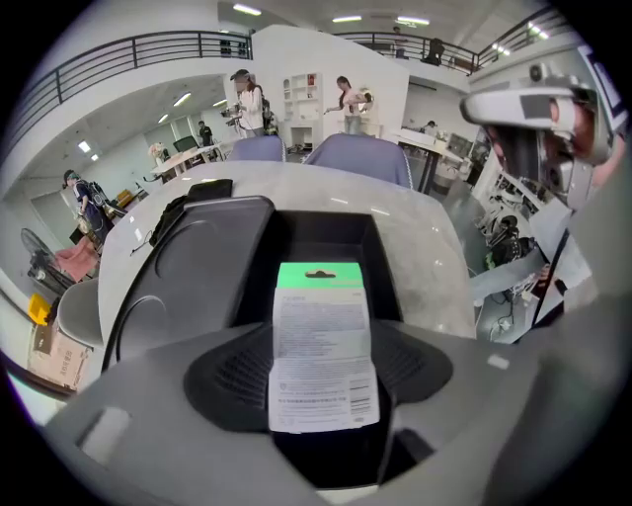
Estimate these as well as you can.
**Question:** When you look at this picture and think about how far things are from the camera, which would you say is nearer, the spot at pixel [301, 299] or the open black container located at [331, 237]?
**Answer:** The spot at pixel [301, 299].

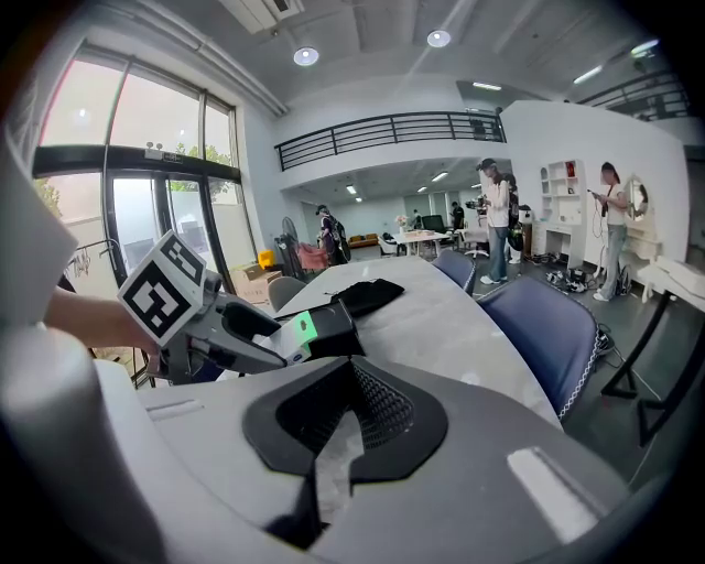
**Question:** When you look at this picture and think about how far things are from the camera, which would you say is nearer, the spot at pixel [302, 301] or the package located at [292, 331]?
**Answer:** The package located at [292, 331].

